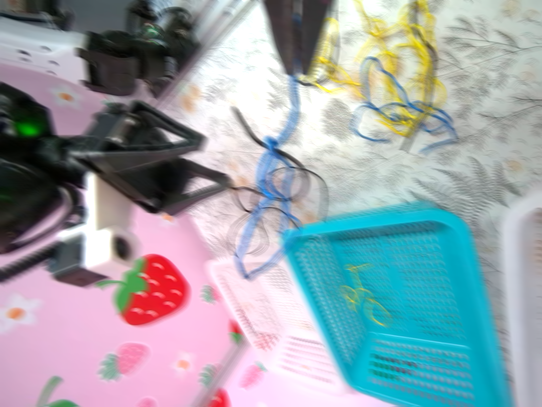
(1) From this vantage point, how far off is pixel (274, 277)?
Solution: ~61.6 centimetres.
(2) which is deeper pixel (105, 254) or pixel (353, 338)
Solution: Pixel (353, 338).
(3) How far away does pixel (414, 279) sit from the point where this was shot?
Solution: ~38.5 centimetres.
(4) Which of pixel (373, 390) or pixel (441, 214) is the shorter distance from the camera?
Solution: Pixel (441, 214).
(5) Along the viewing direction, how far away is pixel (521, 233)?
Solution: ~19.6 centimetres.
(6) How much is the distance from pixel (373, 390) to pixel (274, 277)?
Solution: ~30.2 centimetres.
